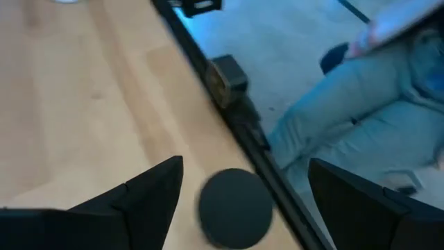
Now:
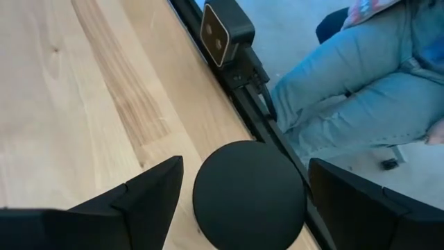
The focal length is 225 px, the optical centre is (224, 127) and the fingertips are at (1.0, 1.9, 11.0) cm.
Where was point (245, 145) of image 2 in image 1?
[240, 171]
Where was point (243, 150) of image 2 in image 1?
[238, 174]
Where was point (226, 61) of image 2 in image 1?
[227, 104]
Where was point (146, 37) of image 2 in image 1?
[165, 85]
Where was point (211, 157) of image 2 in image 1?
[213, 178]
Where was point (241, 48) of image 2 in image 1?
[238, 94]
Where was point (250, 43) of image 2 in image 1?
[243, 91]
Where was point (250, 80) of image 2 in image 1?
[247, 118]
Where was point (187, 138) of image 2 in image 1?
[196, 165]
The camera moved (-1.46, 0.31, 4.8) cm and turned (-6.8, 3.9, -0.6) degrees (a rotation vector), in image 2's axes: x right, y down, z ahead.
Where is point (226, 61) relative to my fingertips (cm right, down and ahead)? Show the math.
Same point in image 1: (227, 104)
Lens distortion: small
Without the rotation = (227, 104) rotated by (6.8, -3.9, 0.6) degrees = (212, 76)
Parallax in y = 76 − 61 = 15 px
Pixels from centre = 76 − 127 = -51 px
Depth = (focal length × move down − pixels from centre × move ahead) ÷ parallax = (225 × 0.31 − (-51) × 4.8) ÷ 15 = (69.75 − (-244.8)) ÷ 15 = 314.55 ÷ 15 = 21.0 cm
Right of the camera = (x − centre x) × depth ÷ focal length = (226 − 224) × 21.0 ÷ 225 = 0.2 cm
Down from the camera = (y − centre y) × depth ÷ focal length = (61 − 127) × 21.0 ÷ 225 = -6.2 cm
Offset = (right, down, depth) − fingertips = (0.2, -6.2, 21.0) − (1.0, 1.9, 11.0) = (-0.8, -8.1, 10.0) cm
Between the fingers? no
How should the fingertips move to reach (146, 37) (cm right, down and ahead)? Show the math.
Same point in image 1: (165, 85)
Lens distortion: small
Without the rotation = (165, 85) rotated by (6.8, -3.9, 0.6) degrees = (147, 55)
Parallax in y = 55 − 37 = 18 px
Pixels from centre = 55 − 127 = -72 px
Depth = (focal length × move down − pixels from centre × move ahead) ÷ parallax = (225 × 0.31 − (-72) × 4.8) ÷ 18 = (69.75 − (-345.6)) ÷ 18 = 415.35 ÷ 18 = 23.1 cm
Right of the camera = (x − centre x) × depth ÷ focal length = (146 − 224) × 23.1 ÷ 225 = -8.0 cm
Down from the camera = (y − centre y) × depth ÷ focal length = (37 − 127) × 23.1 ÷ 225 = -9.2 cm
Offset = (right, down, depth) − fingertips = (-8.0, -9.2, 23.1) − (1.0, 1.9, 11.0) = (-9.0, -11.1, 12.1) cm
Between the fingers? no
